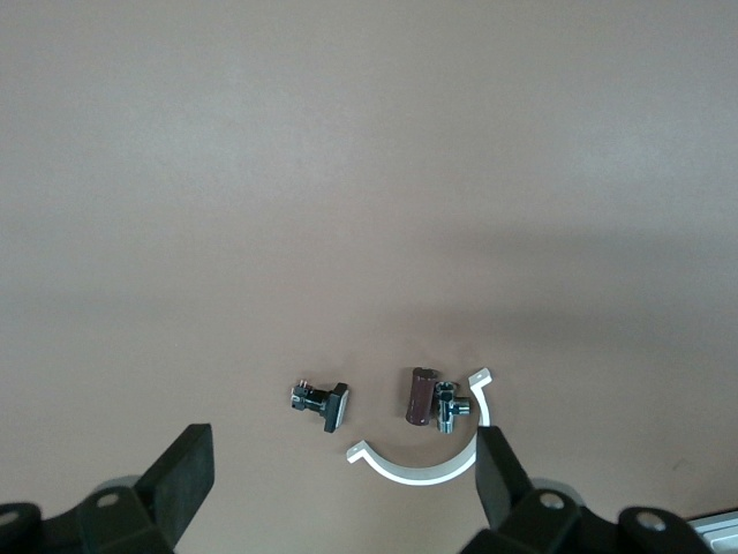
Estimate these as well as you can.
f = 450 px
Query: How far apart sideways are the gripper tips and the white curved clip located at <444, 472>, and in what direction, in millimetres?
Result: Right 97 mm
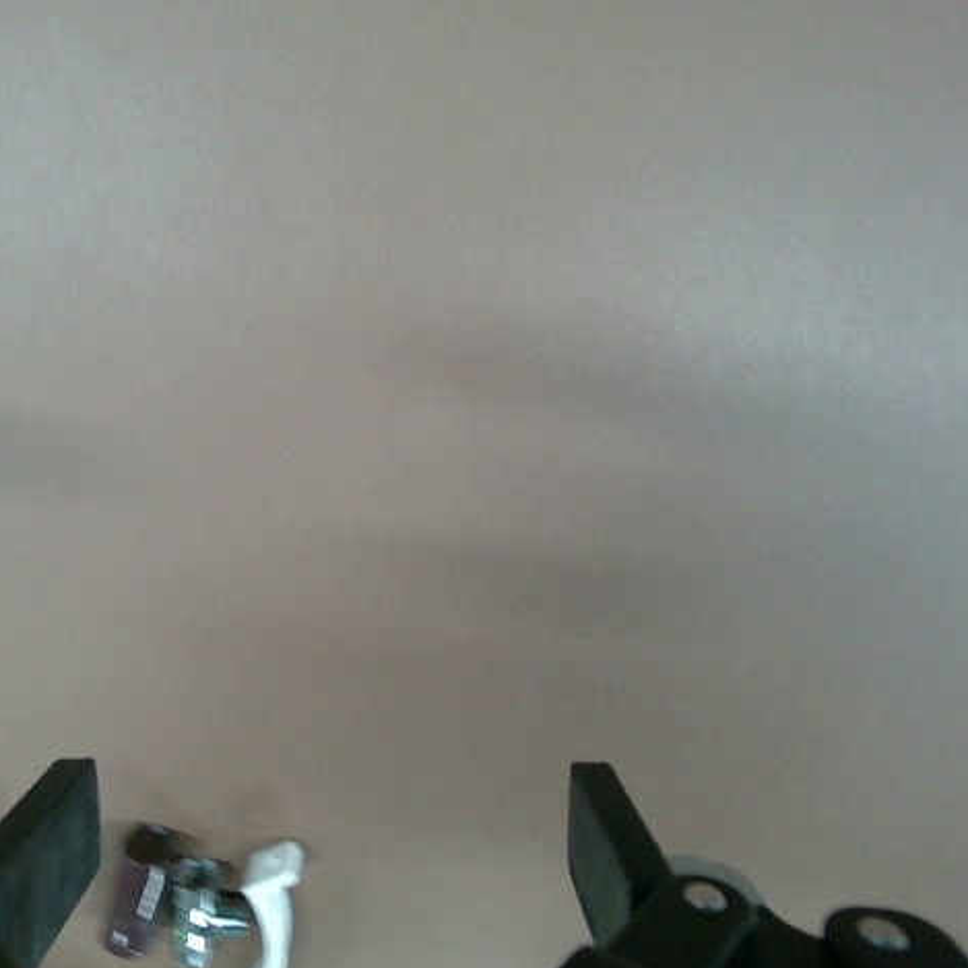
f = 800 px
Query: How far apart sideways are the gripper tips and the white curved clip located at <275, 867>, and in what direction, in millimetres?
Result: Left 46 mm
